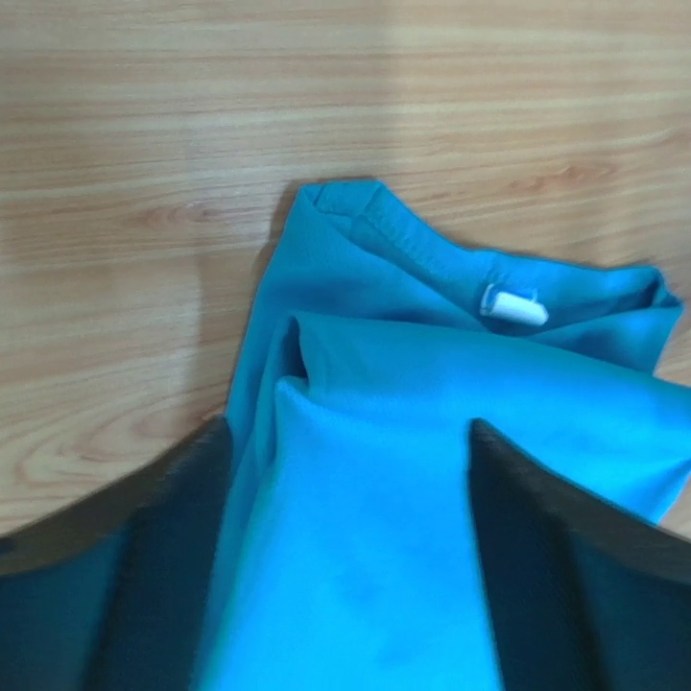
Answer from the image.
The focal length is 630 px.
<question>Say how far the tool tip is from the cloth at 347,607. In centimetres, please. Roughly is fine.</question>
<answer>10 cm</answer>
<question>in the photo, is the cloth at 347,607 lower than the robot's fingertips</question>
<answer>yes</answer>
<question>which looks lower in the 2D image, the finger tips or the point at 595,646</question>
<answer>the point at 595,646</answer>
